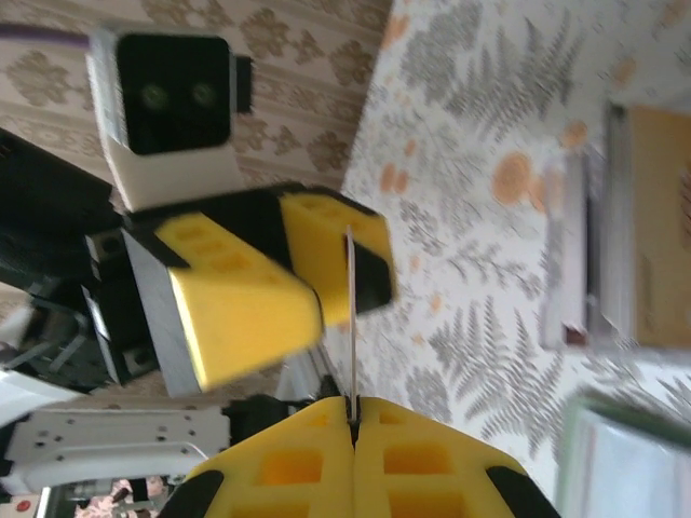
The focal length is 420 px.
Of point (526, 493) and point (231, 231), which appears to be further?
point (231, 231)

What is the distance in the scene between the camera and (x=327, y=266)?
0.490 ft

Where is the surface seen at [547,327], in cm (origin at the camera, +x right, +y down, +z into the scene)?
(12.8, 4.4, 27.0)

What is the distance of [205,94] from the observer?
154 mm

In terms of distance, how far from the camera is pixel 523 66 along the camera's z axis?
0.327 m

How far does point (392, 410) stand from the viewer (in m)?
0.082

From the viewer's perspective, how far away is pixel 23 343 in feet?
0.830

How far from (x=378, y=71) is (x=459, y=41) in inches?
7.87

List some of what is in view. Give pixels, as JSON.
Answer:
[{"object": "card", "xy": [351, 313]}]

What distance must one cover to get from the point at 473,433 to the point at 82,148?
2.025 ft

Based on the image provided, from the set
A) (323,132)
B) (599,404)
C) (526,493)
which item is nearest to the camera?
(526,493)

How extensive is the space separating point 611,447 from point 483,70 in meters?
0.309

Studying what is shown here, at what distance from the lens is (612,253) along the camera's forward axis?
15.4 cm

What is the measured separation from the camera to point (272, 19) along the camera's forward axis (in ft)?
1.977

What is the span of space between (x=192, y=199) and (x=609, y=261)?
0.161m

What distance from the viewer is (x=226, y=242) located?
128mm

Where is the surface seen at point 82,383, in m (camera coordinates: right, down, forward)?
(-0.172, 0.081, 0.270)

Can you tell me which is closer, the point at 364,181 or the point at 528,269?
the point at 528,269
